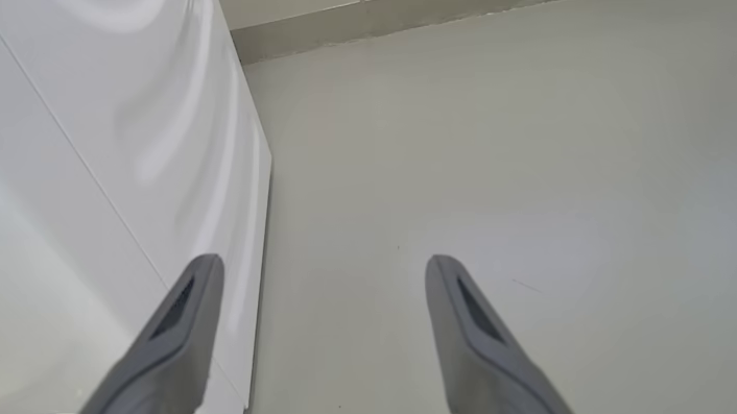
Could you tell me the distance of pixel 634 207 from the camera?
24.98 inches

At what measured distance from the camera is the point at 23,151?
0.721ft

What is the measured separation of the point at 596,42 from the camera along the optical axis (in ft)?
2.97

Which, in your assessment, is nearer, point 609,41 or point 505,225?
point 505,225

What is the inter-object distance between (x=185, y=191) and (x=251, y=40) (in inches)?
26.93

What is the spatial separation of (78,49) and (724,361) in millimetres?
576

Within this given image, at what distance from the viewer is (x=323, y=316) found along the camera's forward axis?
57.4cm

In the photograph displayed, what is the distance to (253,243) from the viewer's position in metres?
0.60

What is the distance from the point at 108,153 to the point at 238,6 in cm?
88.4

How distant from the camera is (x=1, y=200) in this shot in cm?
21.4

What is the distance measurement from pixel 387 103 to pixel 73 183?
65.8cm

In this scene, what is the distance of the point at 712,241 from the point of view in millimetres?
583

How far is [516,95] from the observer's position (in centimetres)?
83.1

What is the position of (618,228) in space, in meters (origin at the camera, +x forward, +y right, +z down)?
(0.613, 0.278, 0.025)

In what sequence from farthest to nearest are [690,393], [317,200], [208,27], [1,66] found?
[317,200] > [208,27] > [690,393] > [1,66]

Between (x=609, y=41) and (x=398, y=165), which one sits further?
(x=609, y=41)

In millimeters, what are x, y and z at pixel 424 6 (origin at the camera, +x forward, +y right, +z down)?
(1011, 100, -382)

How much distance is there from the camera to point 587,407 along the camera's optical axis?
470 millimetres

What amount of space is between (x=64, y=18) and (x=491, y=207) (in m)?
0.52

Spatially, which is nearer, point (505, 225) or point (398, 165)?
point (505, 225)

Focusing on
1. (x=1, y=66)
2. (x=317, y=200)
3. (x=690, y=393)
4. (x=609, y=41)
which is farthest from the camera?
(x=609, y=41)

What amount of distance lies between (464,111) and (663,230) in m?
0.33

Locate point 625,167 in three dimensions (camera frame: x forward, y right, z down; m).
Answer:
(0.683, 0.317, -0.049)
